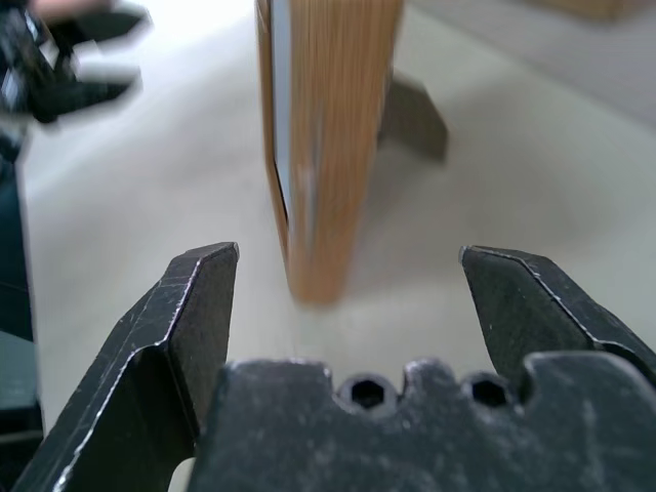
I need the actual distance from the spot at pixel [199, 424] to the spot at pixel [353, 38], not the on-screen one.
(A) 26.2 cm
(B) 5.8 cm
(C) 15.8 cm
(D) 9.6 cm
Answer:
(D) 9.6 cm
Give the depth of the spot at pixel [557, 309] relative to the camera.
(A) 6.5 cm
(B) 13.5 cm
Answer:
(A) 6.5 cm
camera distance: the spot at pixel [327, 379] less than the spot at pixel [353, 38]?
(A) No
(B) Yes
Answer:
(B) Yes
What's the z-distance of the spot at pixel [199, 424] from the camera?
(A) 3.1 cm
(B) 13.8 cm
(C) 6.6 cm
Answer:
(C) 6.6 cm
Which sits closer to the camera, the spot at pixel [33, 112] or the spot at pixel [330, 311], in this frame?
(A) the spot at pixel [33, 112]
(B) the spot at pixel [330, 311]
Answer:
(B) the spot at pixel [330, 311]
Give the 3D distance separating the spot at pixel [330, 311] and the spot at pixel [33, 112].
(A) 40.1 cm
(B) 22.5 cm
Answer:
(B) 22.5 cm
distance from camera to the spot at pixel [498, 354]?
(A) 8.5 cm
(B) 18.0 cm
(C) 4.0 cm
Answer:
(A) 8.5 cm
